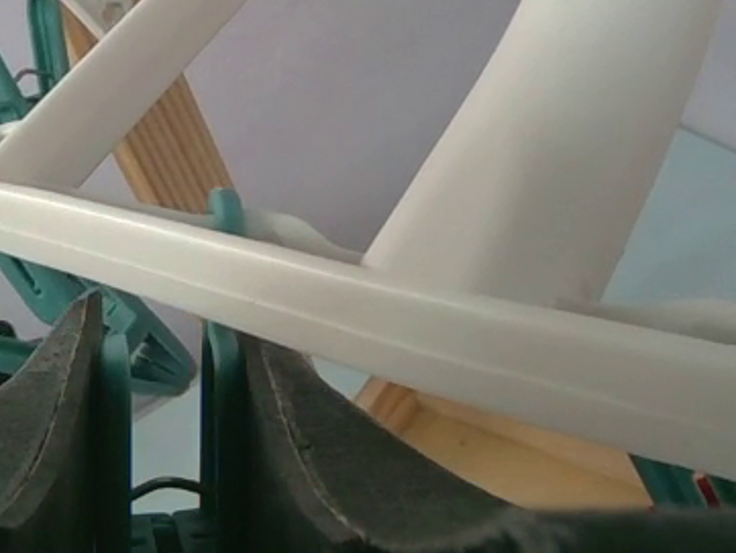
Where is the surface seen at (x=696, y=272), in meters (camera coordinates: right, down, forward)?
(0.226, -0.005, 0.686)

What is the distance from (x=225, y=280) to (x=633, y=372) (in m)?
0.054

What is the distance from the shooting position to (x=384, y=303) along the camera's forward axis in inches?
4.69

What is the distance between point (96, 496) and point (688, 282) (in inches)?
24.69

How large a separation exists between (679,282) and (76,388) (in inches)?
25.08

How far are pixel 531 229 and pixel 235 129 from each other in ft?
1.939

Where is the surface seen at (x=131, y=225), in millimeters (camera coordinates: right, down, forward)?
(-36, -8, 131)

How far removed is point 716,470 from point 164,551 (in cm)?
6.9

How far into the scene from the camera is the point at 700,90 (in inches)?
29.89

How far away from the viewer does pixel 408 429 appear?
0.641 meters

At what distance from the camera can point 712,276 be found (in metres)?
0.680

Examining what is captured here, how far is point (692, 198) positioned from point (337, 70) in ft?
0.960

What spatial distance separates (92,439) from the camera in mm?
108

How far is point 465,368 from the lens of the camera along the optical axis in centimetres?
11.9

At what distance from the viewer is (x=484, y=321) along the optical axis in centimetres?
11.8

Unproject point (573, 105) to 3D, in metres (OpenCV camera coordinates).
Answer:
(0.037, -0.032, 0.172)

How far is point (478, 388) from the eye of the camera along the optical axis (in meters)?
0.119

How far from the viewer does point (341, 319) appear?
12.1cm
